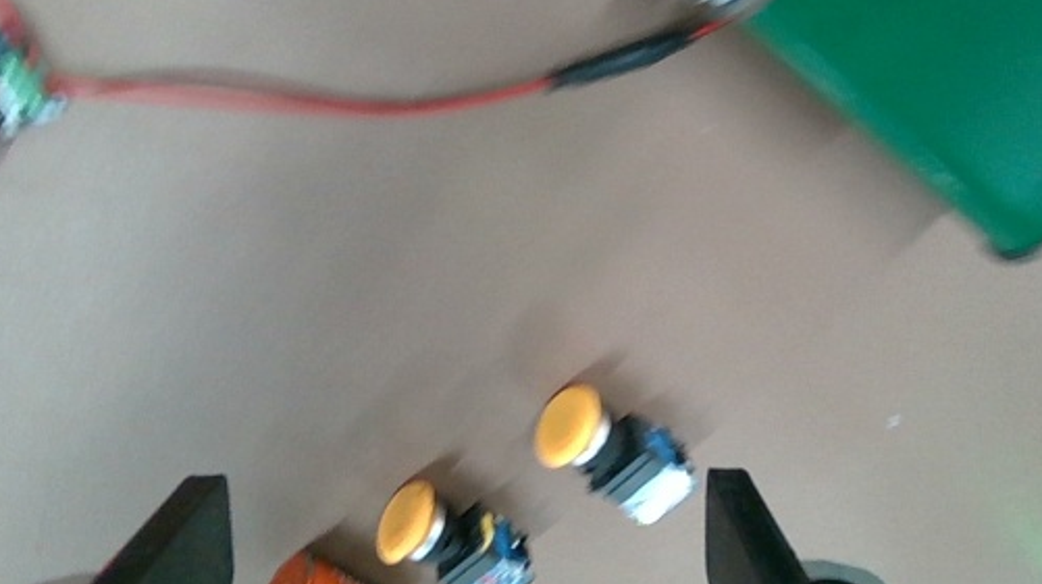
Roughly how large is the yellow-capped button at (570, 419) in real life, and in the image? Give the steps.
Actual span ~ 3.6 cm
Endpoints: (570, 385), (570, 464)
Span in pixels = 464 - 385 = 79 px
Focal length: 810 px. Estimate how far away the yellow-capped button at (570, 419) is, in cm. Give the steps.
Depth = focal length * actual span / span in pixels = 810 * 3.6 / 79 = 36.9 cm
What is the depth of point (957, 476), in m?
0.45
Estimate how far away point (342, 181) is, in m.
0.34
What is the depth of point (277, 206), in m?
0.34
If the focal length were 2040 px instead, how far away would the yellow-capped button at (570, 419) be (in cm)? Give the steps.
Depth = focal length * actual span / span in pixels = 2040 * 3.6 / 79 = 93.0 cm
